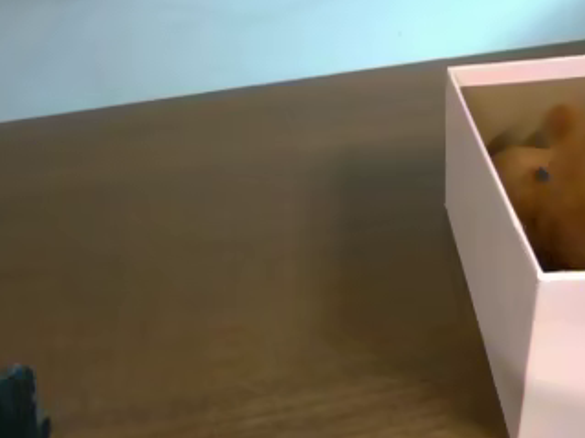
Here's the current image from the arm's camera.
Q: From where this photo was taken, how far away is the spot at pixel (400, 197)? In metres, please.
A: 0.419 m
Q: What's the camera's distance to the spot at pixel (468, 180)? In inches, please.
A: 12.1 in
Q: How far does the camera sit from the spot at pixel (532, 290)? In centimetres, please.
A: 20.4 cm
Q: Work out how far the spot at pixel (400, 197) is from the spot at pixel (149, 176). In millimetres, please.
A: 203 mm
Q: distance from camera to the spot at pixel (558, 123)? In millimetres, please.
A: 317 mm
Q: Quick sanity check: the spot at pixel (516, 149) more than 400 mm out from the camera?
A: no
